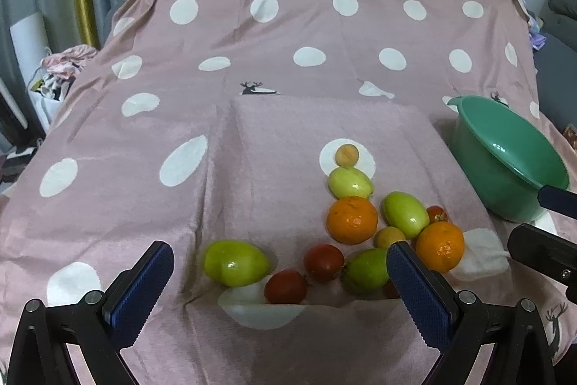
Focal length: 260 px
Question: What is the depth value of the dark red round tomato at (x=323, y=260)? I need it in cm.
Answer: 17.9 cm

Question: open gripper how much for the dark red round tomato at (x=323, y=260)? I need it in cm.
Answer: 3.0 cm

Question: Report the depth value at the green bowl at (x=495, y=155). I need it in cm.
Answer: 19.0 cm

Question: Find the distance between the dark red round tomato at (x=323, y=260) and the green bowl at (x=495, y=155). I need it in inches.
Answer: 8.0 in

